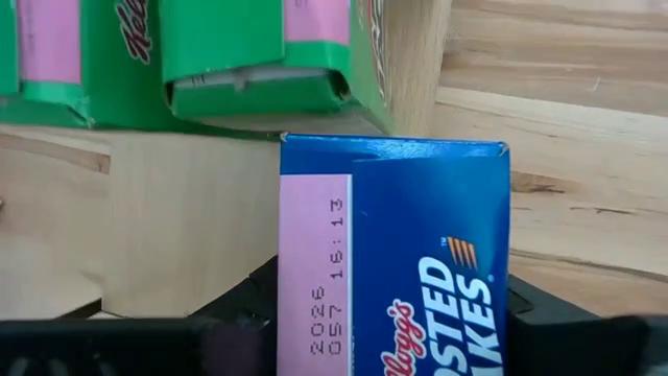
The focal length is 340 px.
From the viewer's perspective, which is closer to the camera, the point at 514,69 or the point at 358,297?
the point at 358,297

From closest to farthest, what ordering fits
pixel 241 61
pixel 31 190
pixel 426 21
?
pixel 241 61 < pixel 426 21 < pixel 31 190

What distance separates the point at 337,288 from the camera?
62 millimetres

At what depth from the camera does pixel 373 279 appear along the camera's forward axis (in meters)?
0.062

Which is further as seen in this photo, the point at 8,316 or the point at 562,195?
the point at 8,316

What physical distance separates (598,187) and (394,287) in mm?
198

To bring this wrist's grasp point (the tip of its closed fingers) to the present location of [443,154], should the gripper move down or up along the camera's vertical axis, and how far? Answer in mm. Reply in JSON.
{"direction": "up", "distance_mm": 25}

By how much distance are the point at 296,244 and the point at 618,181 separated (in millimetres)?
216

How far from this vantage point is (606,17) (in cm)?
19.1

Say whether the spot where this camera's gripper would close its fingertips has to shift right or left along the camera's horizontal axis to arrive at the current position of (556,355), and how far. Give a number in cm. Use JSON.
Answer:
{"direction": "right", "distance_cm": 2.0}

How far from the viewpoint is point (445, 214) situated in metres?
0.061

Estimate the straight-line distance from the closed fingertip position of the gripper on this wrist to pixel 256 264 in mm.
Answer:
114

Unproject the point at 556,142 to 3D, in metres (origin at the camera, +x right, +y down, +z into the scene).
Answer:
(0.129, -0.027, 0.201)

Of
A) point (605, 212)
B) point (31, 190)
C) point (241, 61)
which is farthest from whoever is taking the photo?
point (31, 190)

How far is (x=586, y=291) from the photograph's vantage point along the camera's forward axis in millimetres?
204

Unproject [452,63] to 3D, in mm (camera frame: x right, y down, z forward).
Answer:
(70, -78, 210)

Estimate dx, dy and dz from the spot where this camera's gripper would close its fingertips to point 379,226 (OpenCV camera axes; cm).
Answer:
(-0.3, -1.2, -4.7)

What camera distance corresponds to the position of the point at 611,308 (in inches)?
7.94

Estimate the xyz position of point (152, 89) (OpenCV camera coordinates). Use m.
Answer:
(-0.047, -0.025, 0.084)

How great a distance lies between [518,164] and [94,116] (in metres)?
0.210

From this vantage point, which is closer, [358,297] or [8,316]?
[358,297]

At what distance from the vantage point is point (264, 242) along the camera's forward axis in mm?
199

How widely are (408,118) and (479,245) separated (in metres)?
0.124

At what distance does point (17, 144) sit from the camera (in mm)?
291

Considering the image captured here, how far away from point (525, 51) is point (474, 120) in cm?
4.9

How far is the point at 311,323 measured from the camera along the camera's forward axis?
62 mm
